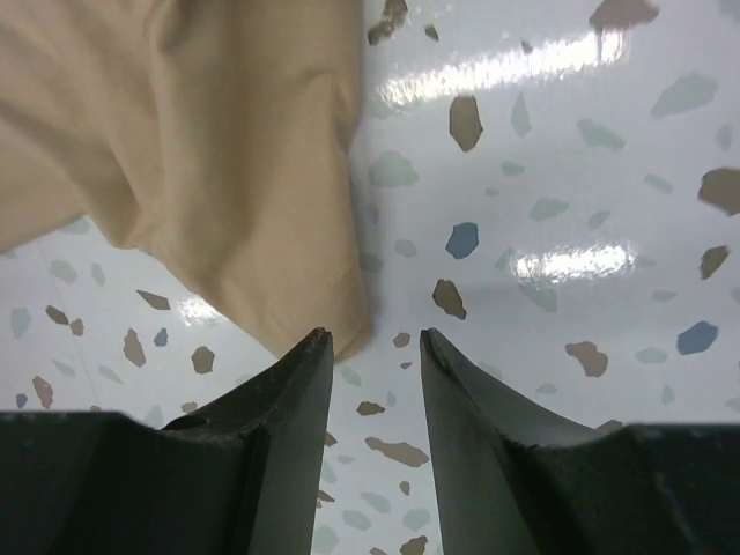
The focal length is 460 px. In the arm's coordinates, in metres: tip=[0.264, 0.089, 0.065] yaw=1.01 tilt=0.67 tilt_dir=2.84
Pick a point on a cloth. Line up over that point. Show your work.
Cloth: at (191, 124)
Where the gripper would land: (399, 300)
Gap right in the picture ≈ -0.063 m
Gap up in the picture ≈ 0.070 m
Picture right, in the arm's axes = (cos(yaw), sin(yaw)) = (cos(1.01), sin(1.01)) = (0.532, 0.847)
Picture up, in the arm's axes = (-sin(yaw), cos(yaw)) = (-0.847, 0.532)
Move = gap right × picture right + gap up × picture up = -0.063 × (0.532, 0.847) + 0.070 × (-0.847, 0.532) = (-0.093, -0.016) m
Goal = tip + move = (0.264, 0.089) + (-0.093, -0.016) = (0.171, 0.073) m
Length of the move = √((-0.093)² + (-0.016)²) = 0.094 m
Already lined up (within 0.02 m)? 0.094 ≥ 0.02, so no
